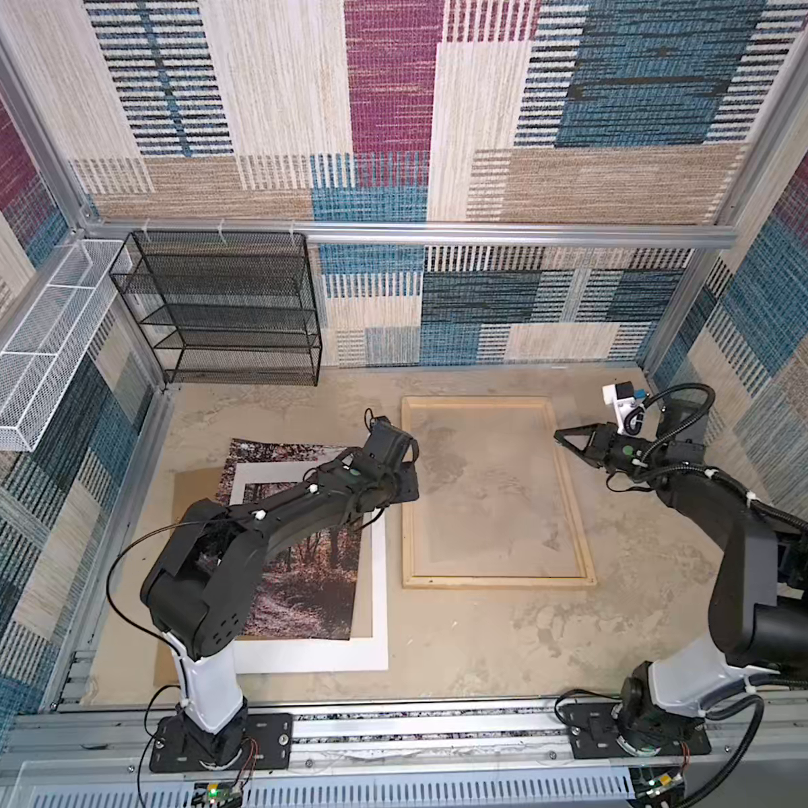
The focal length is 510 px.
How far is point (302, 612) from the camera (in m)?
0.864
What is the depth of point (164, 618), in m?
0.493
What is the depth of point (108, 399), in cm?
105.2
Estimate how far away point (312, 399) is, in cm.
118.0
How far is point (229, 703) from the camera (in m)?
0.632
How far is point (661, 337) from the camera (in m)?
1.192
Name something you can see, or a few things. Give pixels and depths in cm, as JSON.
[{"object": "autumn forest photo print", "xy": [317, 600], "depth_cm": 88.4}, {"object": "white photo mat board", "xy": [366, 648], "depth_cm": 83.4}, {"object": "black wire mesh shelf", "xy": [217, 308], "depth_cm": 112.7}, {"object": "aluminium mounting rail", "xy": [361, 760], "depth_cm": 73.9}]
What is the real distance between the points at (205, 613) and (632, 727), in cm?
59.8
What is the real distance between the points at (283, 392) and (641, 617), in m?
0.850
